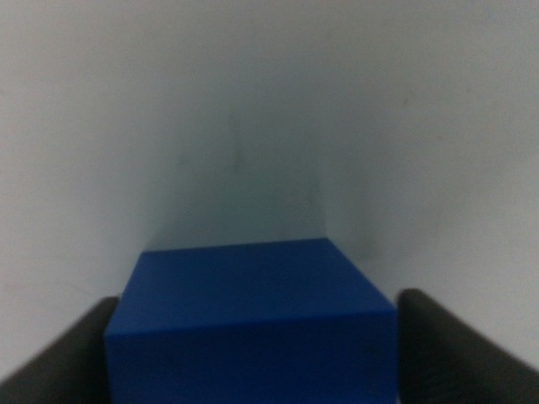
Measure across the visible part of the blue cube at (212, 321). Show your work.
True span: about 5.4 cm
Endpoints: (110, 321), (395, 321)
Span in the image = 395 - 110 = 285 px
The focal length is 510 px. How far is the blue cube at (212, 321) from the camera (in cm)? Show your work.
Depth = focal length * true span / span in the image = 510 * 5.4 / 285 = 9.7 cm
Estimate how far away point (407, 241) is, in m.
0.15
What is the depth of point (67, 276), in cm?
14.4
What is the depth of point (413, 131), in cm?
14.5
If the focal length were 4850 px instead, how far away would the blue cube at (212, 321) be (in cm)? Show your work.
Depth = focal length * true span / span in the image = 4850 * 5.4 / 285 = 91.9 cm
